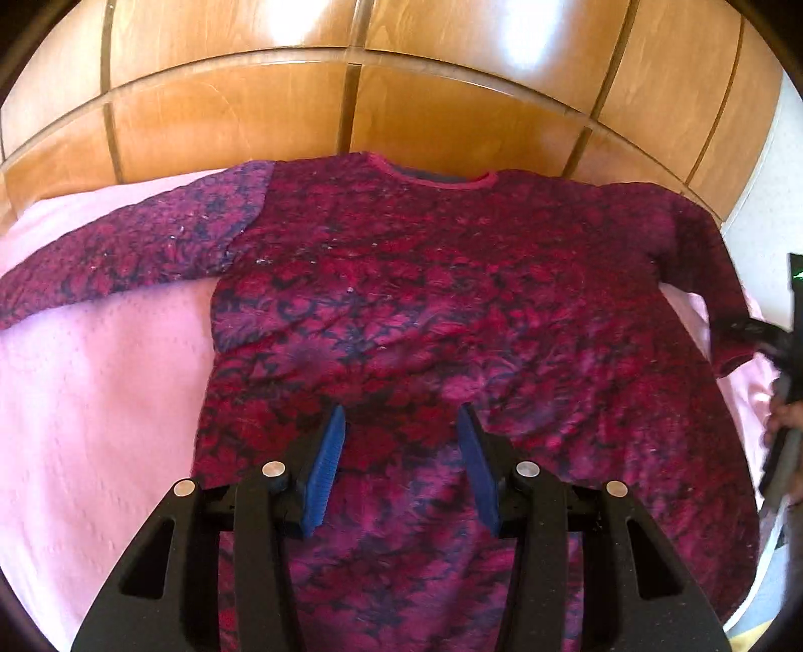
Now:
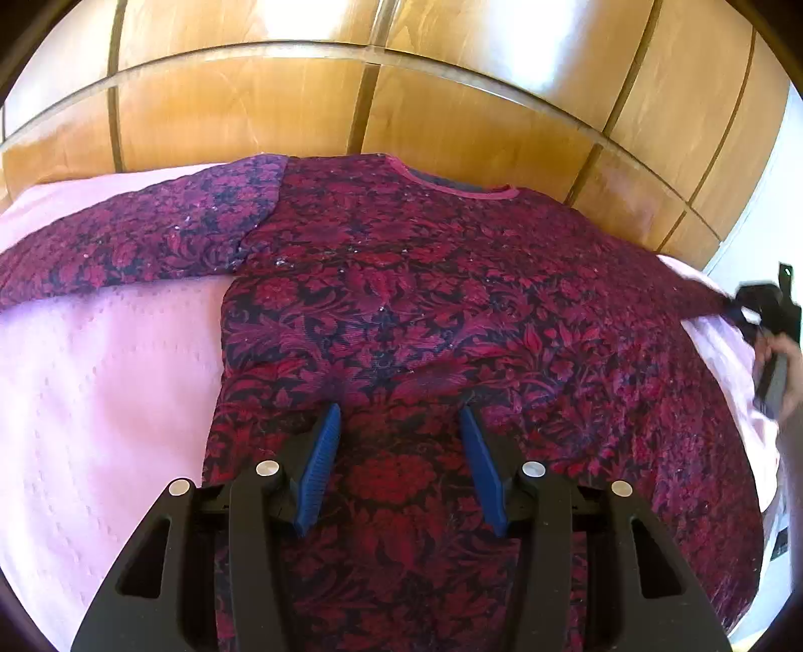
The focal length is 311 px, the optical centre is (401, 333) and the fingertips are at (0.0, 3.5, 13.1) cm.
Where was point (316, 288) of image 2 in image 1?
[289, 277]
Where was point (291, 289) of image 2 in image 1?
[266, 280]
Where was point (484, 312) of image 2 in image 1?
[448, 294]
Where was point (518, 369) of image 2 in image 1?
[480, 347]
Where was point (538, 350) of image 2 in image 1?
[502, 329]
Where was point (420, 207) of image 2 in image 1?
[397, 202]
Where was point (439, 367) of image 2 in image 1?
[407, 344]
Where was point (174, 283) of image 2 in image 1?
[173, 285]
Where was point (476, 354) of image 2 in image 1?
[440, 333]
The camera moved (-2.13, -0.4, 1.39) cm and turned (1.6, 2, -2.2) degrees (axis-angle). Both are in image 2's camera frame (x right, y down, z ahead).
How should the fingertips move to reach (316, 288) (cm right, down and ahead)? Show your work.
Match in image 1: (289, 277)
Lens distortion: too large to triangulate
Estimated depth ≈ 14.2 cm
Right of the camera = (x − centre x) × depth ÷ focal length = (316 − 401) × 14.2 ÷ 311 = -3.9 cm
Down from the camera = (y − centre y) × depth ÷ focal length = (288 − 333) × 14.2 ÷ 311 = -2.1 cm
From the fingertips = (right, down, depth) − fingertips = (-3.9, -2.1, 14.2) − (0.0, 3.5, 13.1) = (-3.9, -5.6, 1.1) cm
Would the fingertips close on that exact spot? no
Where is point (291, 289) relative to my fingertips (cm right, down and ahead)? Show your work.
Match in image 1: (266, 280)
Lens distortion: too large to triangulate
Estimated depth ≈ 13.7 cm
Right of the camera ≈ -5.1 cm
Down from the camera ≈ -2.1 cm
From the fingertips = (right, down, depth) − fingertips = (-5.1, -2.1, 13.7) − (0.0, 3.5, 13.1) = (-5.1, -5.6, 0.6) cm
Would the fingertips close on that exact spot? no
